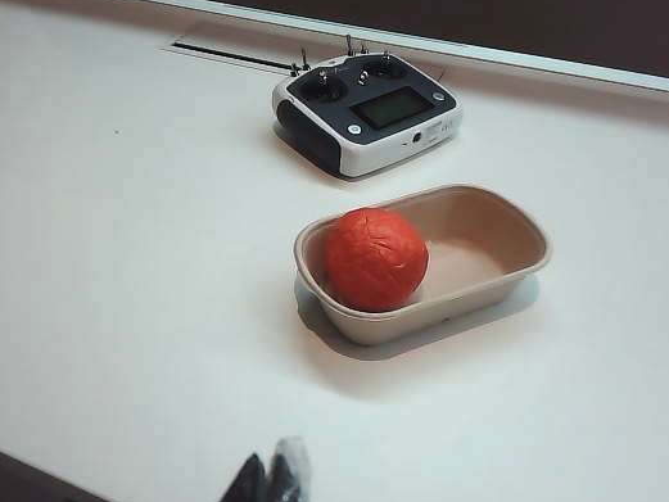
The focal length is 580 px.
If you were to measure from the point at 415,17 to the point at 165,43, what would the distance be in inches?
13.69

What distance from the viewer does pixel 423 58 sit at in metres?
0.80

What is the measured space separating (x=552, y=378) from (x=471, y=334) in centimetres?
6.1

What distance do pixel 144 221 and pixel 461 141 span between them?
34.1cm

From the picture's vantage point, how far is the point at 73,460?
0.35 meters

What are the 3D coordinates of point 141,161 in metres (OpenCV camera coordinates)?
(-0.195, -0.091, 0.586)

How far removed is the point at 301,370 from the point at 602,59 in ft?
1.92

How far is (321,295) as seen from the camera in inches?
15.24

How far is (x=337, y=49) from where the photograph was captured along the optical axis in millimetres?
811

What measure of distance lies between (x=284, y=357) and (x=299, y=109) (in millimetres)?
274

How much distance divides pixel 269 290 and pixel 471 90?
0.42 meters

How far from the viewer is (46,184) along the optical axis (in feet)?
1.81

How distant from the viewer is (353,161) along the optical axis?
0.55 m

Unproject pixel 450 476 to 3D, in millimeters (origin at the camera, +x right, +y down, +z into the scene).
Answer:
(68, 132, 348)

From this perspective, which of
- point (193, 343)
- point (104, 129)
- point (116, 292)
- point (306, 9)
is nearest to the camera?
point (193, 343)

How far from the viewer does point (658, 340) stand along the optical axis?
1.416 ft

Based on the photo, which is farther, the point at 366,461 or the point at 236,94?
the point at 236,94

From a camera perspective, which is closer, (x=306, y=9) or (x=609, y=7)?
(x=609, y=7)

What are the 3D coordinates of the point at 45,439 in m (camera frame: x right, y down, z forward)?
(-0.175, 0.114, 0.355)

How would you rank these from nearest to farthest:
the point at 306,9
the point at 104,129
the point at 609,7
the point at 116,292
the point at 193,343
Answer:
the point at 193,343, the point at 116,292, the point at 104,129, the point at 609,7, the point at 306,9

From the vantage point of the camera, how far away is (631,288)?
0.47m

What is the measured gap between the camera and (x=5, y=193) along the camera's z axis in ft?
1.77

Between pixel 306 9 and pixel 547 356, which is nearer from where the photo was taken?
pixel 547 356
